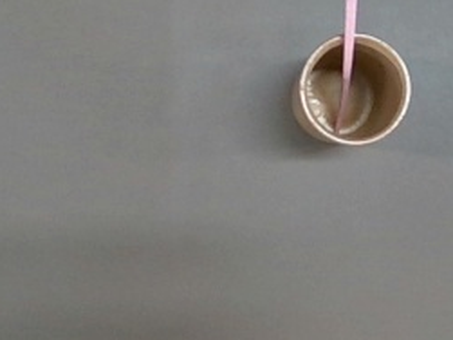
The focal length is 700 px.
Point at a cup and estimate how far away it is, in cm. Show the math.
Pixel: (381, 78)
Edges: (293, 90), (408, 90)
Size in pixels = 408 - 293 = 115 px
Real size ~ 9.1 cm
Distance from the camera = focal length * real size / size in pixels = 700 * 9.1 / 115 = 55.4 cm
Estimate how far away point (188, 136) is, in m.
0.639
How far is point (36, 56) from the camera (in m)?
0.631
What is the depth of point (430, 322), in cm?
65.8
